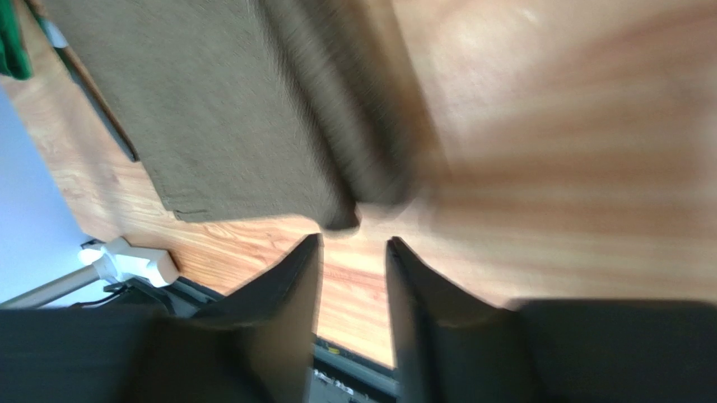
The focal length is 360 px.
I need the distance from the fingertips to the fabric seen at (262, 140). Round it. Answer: Approx. 9 cm
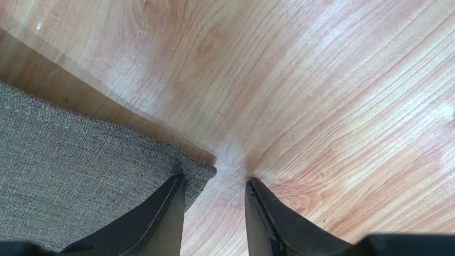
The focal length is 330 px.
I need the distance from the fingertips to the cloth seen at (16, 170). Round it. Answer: Approx. 9 cm
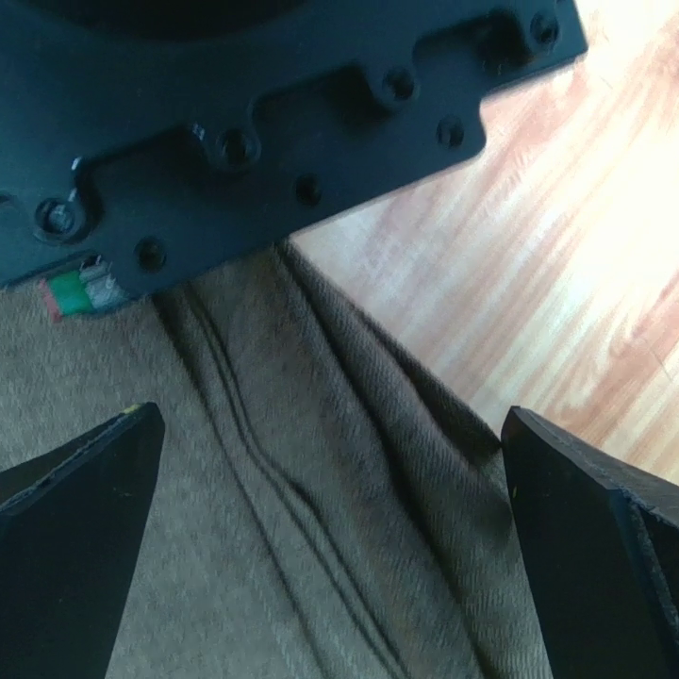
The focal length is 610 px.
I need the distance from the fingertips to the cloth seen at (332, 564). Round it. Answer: Approx. 6 cm
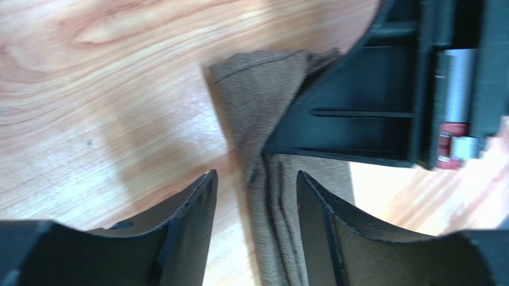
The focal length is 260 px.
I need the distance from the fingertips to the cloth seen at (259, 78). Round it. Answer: Approx. 6 cm
